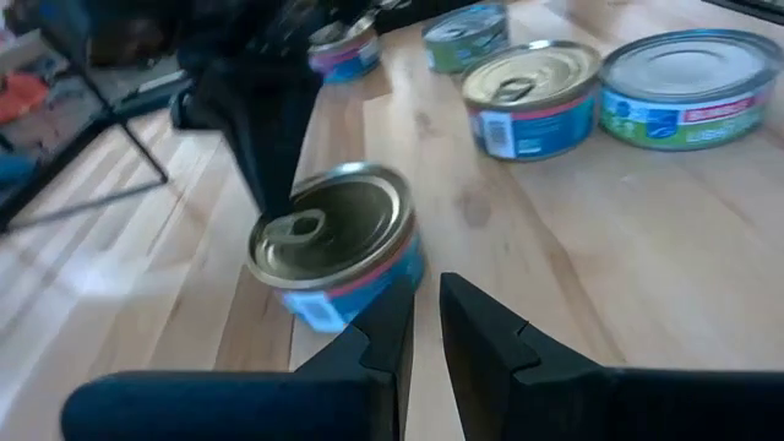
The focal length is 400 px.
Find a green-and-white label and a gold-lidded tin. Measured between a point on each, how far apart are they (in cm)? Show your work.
Green-and-white label: at (659, 126), depth ≈ 21.6 cm
Gold-lidded tin: at (529, 86), depth ≈ 24.1 cm
Difference in the image plane ≈ 7.0 cm
Depth difference = 24.1 - 21.6 = 2.5 cm
Straight-line distance = sqrt(difference in the image plane^2 + depth difference^2) = sqrt(7.0^2 + 2.5^2) = 7.4 cm
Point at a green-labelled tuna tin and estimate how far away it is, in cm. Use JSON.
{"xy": [687, 79], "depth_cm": 21.7}
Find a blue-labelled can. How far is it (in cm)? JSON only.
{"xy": [344, 54], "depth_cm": 43.0}
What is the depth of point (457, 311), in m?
0.086
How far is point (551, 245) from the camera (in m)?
0.199
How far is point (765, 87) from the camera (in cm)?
20.1
